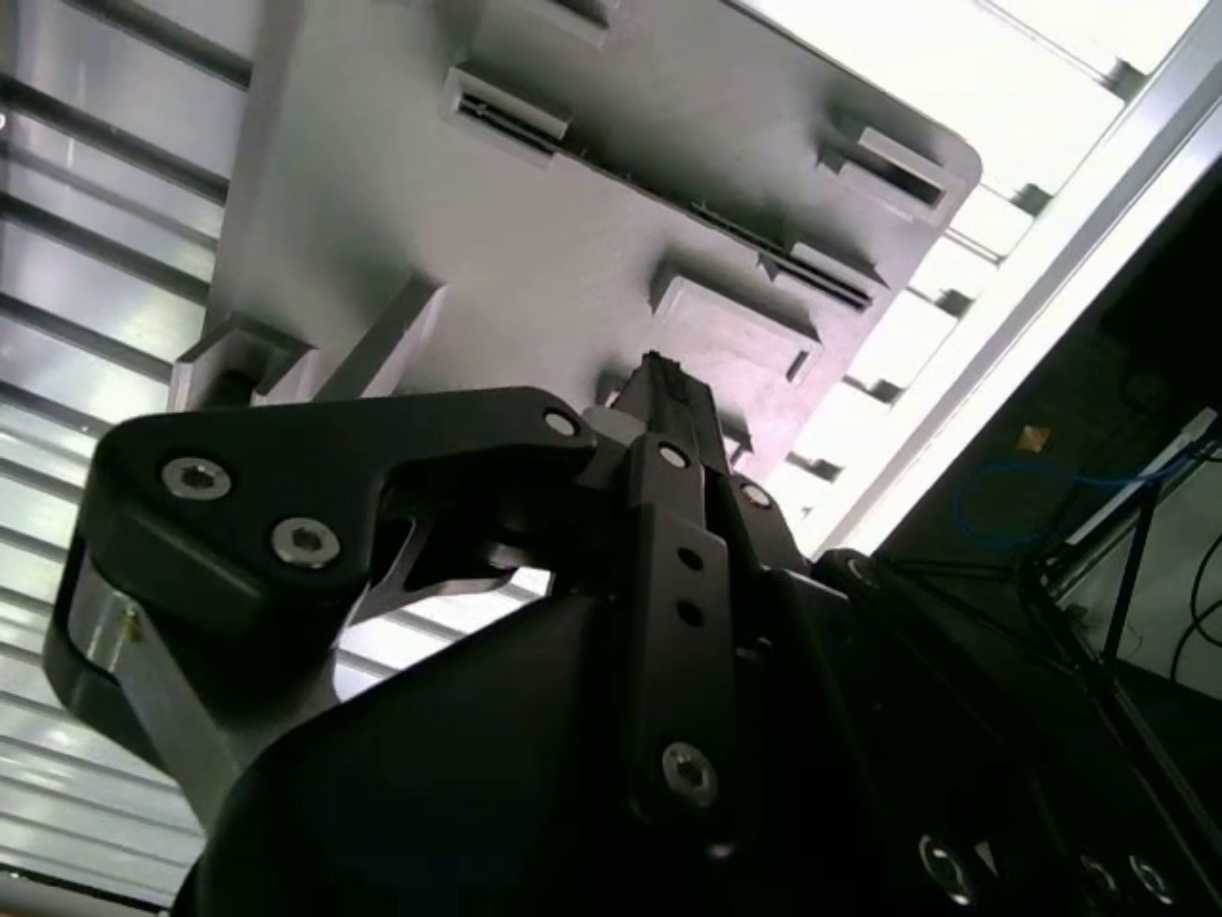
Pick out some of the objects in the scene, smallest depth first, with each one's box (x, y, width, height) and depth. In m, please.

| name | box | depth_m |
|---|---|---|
| gray plastic board | [210, 0, 770, 476] | 0.242 |
| blue cable | [953, 441, 256, 109] | 0.960 |

